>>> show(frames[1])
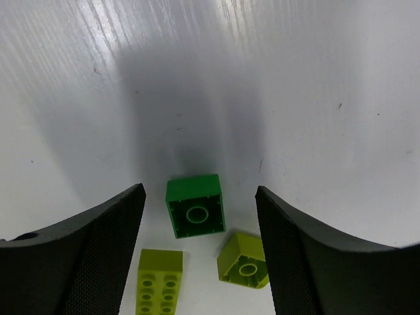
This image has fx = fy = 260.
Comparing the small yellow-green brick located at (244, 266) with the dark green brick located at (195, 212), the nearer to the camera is the dark green brick.
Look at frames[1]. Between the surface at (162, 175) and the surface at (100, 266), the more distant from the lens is the surface at (162, 175).
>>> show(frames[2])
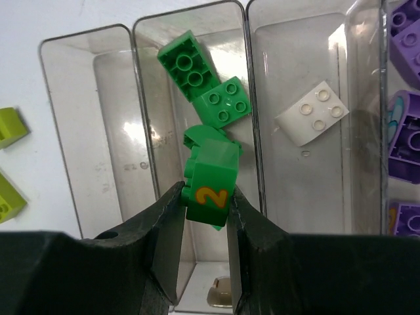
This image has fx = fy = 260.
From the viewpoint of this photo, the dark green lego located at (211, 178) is 12.1 centimetres away.
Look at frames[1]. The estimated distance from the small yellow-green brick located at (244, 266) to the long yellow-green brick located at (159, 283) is 6.3 centimetres.
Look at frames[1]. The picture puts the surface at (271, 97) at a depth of 14.1 centimetres.
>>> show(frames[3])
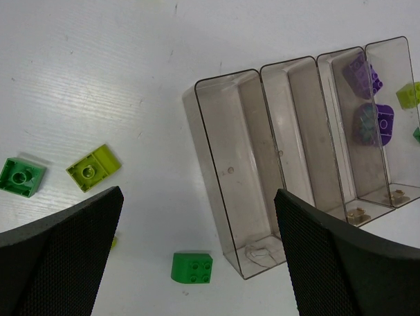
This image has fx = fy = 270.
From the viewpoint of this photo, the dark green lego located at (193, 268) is 33.1 centimetres away.
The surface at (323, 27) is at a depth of 39.4 centimetres.
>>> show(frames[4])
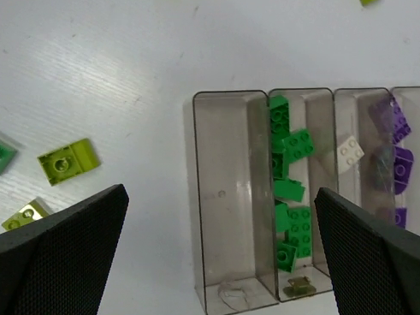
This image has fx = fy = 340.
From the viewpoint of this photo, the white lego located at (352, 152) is 41.1 centimetres away.
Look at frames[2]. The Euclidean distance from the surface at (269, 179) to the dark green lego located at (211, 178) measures 13.2 centimetres.
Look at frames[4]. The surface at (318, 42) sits 41.3 centimetres from the camera.
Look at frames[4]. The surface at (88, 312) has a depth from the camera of 11.7 centimetres.
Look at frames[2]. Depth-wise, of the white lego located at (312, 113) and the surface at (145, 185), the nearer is the white lego located at (312, 113).
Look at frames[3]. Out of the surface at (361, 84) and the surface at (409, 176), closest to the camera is the surface at (361, 84).
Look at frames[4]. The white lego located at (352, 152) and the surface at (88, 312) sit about 37.3 centimetres from each other.
